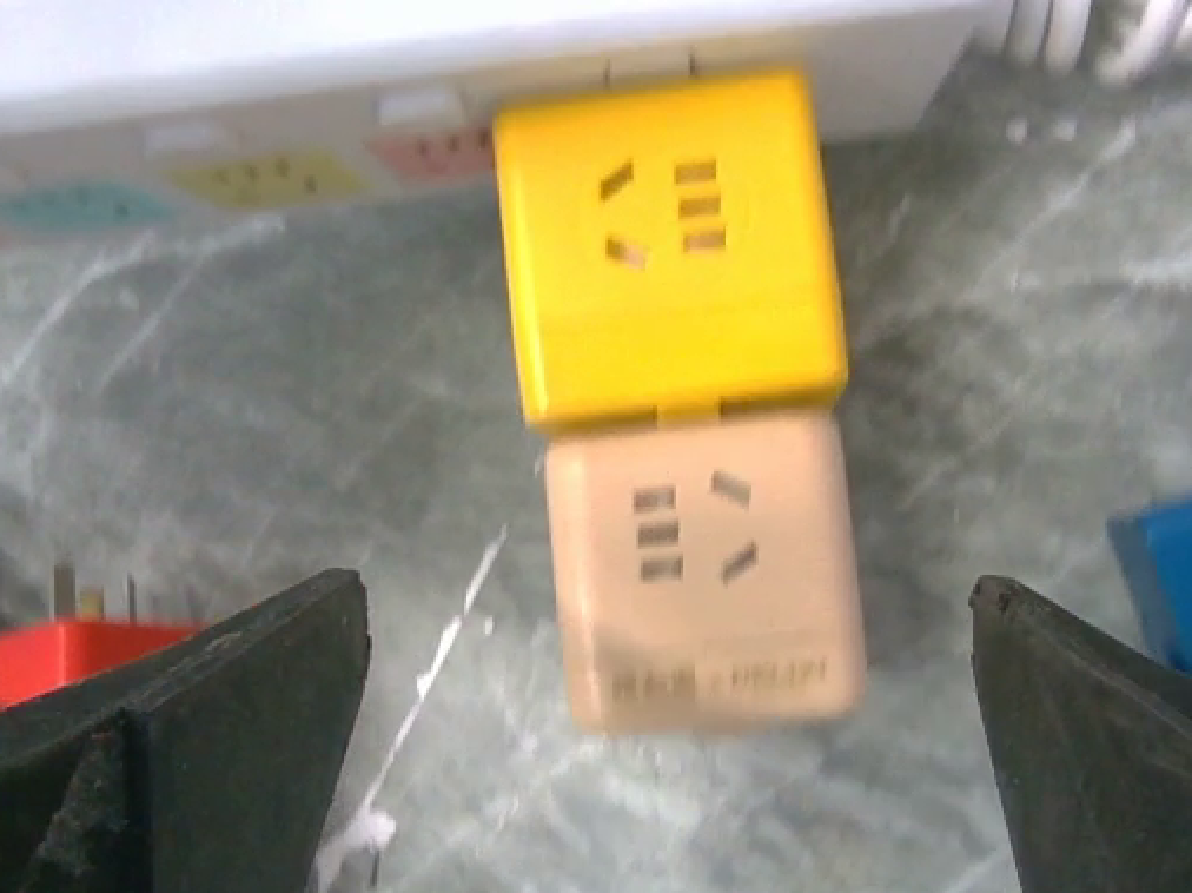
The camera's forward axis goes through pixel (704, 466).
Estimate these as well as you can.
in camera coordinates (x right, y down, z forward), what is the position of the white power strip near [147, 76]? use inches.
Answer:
-3.6, -2.5, 6.5
